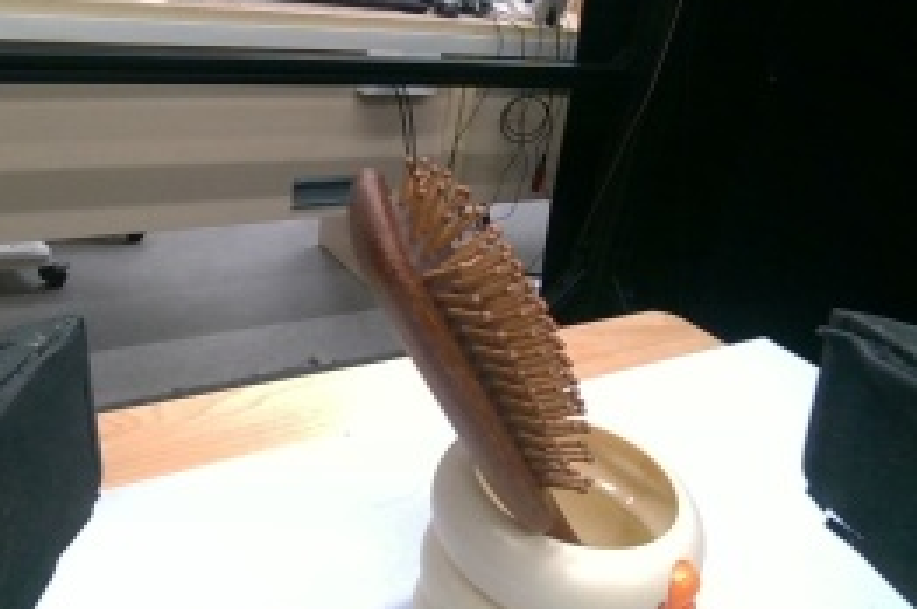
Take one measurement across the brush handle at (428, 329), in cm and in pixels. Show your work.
True size ≈ 12.4 cm
Edge pixels: (353, 189), (535, 529)
Size in the image = √((535 − 353)² + (529 − 189)²) = 386 px
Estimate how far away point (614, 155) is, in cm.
145.2
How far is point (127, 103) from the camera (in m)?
1.318
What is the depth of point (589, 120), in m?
1.459
